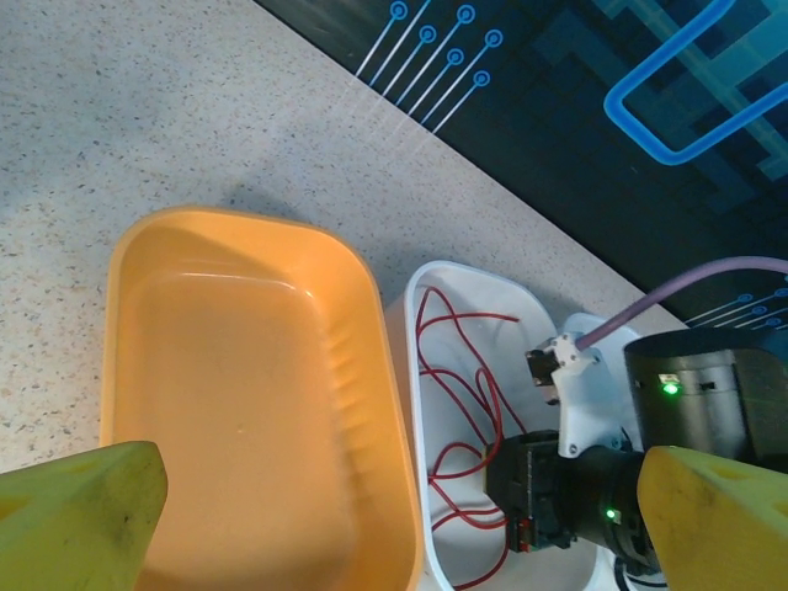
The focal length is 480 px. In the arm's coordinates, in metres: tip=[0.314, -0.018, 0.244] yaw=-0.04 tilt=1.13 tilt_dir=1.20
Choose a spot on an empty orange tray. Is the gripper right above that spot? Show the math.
Empty orange tray: at (246, 394)
Where the gripper would land: (161, 541)
Gap right in the image ≈ 0.031 m
Gap up in the image ≈ 0.089 m
Image right, in the arm's axes = (cos(yaw), sin(yaw)) = (cos(-0.04), sin(-0.04)) = (0.999, -0.040)
Image up, in the arm's axes = (-sin(yaw), cos(yaw)) = (0.040, 0.999)
Move = gap right × image right + gap up × image up = 0.031 × (0.999, -0.040) + 0.089 × (0.040, 0.999) = (0.035, 0.088) m
Target = tip + move = (0.314, -0.018) + (0.035, 0.088) = (0.349, 0.070) m
Distance to move = √(0.035² + 0.088²) = 0.095 m
Lined up (within 0.02 m)? 0.095 ≥ 0.02, so no
